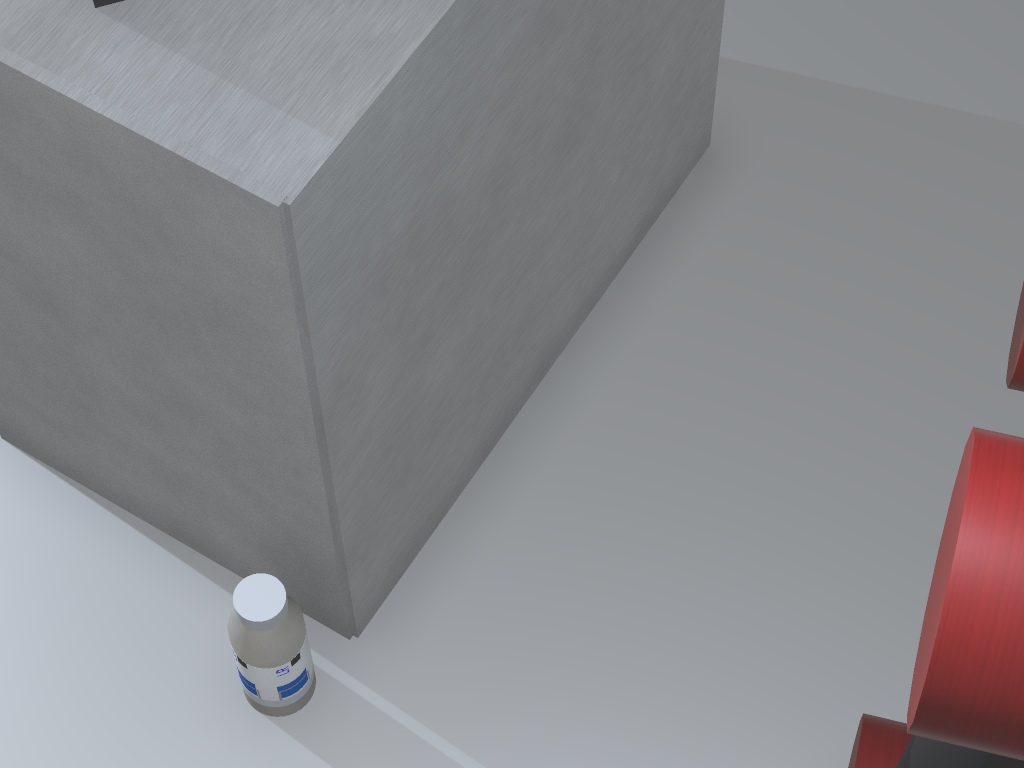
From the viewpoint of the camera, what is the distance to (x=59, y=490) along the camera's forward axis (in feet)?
4.959

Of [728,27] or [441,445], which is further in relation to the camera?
[728,27]

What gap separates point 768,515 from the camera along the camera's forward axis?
1.497 m

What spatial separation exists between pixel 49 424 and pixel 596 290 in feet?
1.195

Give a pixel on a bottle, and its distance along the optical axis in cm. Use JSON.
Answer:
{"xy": [271, 647], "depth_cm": 135.4}

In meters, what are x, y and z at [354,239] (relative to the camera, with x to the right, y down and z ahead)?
(-0.076, -0.069, 1.147)

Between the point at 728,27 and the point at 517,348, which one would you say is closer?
the point at 517,348

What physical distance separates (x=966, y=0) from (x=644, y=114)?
354mm

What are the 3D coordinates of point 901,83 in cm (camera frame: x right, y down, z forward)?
(27.3, -21.0, 166.9)

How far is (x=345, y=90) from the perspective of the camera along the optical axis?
109.2 cm

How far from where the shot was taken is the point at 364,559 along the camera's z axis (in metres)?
1.396

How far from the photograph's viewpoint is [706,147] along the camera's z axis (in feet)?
5.375

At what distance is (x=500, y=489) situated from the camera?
4.950 feet

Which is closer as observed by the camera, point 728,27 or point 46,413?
point 46,413

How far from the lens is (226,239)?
1.114 metres

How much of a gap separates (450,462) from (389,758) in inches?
7.18

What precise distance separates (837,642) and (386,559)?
279 mm

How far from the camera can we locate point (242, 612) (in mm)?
1335
